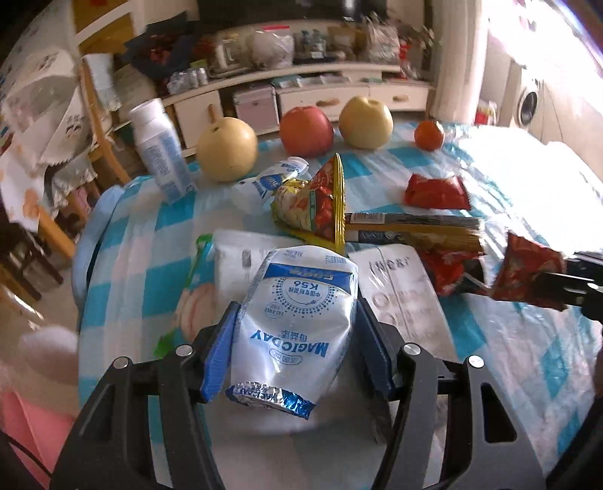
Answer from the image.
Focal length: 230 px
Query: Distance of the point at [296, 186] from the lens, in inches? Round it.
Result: 8
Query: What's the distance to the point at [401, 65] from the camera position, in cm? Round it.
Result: 106
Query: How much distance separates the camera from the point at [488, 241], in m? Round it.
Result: 0.19
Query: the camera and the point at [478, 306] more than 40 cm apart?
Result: no
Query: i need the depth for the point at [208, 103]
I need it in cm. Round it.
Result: 96
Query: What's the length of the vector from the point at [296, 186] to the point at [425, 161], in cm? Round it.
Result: 22
